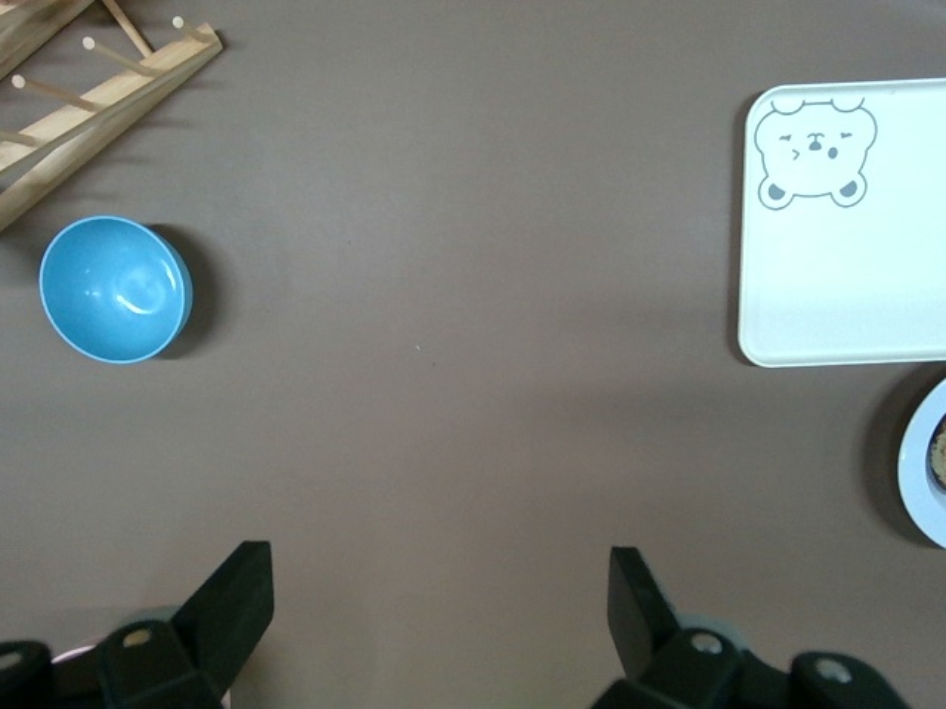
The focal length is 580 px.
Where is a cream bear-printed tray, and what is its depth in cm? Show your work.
Position in the image: (843, 276)
Endpoints: (842, 84), (842, 362)
Apparent size = 362 - 84 = 278 px
Real size: about 26.5 cm
Distance = focal length * real size / apparent size = 580 * 26.5 / 278 = 55.3 cm
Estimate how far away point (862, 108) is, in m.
0.535
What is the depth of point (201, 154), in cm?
55.2
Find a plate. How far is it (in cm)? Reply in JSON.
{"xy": [924, 501], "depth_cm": 57.3}
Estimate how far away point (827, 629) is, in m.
0.628
